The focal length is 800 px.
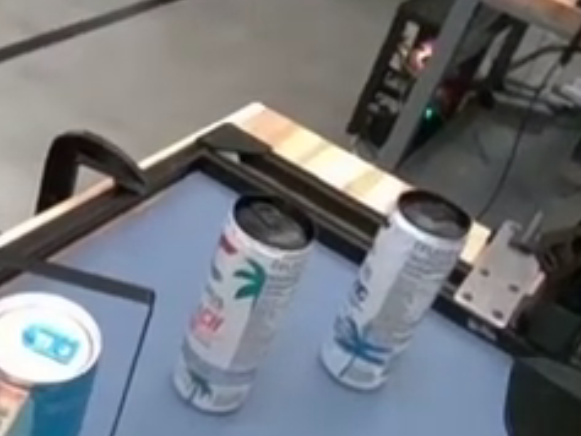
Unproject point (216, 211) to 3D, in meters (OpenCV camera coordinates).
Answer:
(-0.074, -0.006, 0.767)

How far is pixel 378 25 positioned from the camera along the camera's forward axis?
11.988 ft

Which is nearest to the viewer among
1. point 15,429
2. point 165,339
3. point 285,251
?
point 15,429

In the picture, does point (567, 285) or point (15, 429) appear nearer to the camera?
point (15, 429)

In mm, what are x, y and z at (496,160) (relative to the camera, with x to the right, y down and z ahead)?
(634, -179, 2647)

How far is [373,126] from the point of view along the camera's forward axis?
261.4 centimetres

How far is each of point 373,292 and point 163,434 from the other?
0.180 meters

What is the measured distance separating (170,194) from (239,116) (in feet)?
0.589

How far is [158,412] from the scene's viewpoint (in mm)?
549

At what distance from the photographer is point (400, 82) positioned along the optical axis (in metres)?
2.537

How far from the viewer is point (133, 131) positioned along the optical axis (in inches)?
88.51

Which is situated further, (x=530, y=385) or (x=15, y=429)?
(x=15, y=429)

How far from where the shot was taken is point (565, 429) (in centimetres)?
9.8

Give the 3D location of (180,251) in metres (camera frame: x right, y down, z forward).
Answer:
(-0.101, 0.030, 0.704)

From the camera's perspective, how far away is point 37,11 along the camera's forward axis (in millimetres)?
2716

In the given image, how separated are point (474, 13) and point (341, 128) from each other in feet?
2.837

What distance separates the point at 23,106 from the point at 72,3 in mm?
842

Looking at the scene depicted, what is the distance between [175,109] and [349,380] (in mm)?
1918

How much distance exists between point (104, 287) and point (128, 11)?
2756mm

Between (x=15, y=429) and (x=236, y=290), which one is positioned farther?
(x=236, y=290)

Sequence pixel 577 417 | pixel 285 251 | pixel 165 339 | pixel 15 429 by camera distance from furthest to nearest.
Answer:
pixel 165 339 → pixel 285 251 → pixel 15 429 → pixel 577 417

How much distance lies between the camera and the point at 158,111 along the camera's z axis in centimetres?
239.2

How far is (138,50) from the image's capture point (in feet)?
8.819
